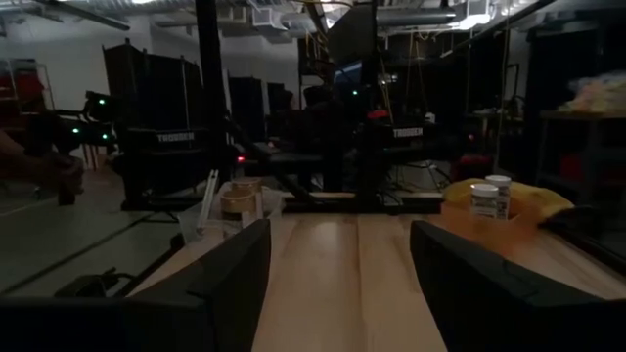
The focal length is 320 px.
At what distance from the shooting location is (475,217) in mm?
562

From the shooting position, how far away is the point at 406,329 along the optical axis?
0.37m

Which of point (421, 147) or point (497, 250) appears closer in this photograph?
point (497, 250)

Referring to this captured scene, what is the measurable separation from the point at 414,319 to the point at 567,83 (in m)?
3.43

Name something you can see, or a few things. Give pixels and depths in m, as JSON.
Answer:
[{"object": "white-lidded jars", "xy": [489, 198], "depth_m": 0.549}]

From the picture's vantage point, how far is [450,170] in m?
4.11

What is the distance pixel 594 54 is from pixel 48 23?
19.883 ft

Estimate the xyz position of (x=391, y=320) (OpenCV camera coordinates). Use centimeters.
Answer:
(9.2, 17.3, 38.5)

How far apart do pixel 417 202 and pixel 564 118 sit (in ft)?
9.07

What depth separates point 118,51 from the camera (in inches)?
114.56

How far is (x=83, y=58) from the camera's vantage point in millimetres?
4194

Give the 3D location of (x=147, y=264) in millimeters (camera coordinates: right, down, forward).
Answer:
(-285, 146, 534)

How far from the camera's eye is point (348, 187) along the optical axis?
3.759 ft

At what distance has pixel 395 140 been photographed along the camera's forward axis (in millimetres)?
783

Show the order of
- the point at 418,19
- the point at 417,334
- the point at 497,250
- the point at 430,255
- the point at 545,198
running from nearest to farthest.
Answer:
1. the point at 430,255
2. the point at 417,334
3. the point at 497,250
4. the point at 545,198
5. the point at 418,19

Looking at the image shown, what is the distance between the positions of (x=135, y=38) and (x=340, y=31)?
4210mm

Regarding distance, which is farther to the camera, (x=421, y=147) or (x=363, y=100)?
(x=421, y=147)

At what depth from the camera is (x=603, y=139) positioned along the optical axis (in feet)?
8.23
